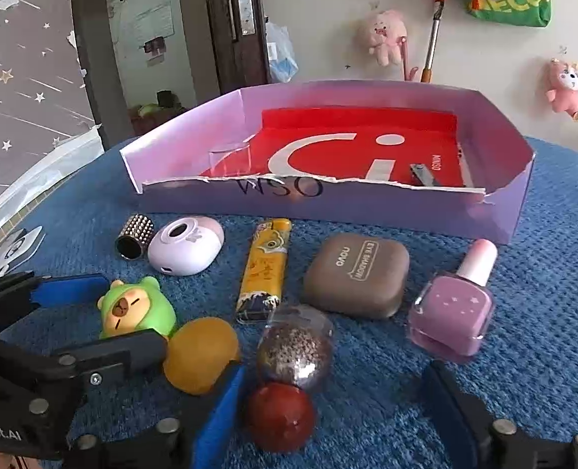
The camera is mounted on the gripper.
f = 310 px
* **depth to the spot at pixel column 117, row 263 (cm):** 21.5
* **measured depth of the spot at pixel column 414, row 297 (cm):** 14.1
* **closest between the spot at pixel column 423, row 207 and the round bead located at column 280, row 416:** round bead located at column 280, row 416
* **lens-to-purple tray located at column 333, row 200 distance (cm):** 18.7
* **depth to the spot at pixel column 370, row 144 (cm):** 31.8
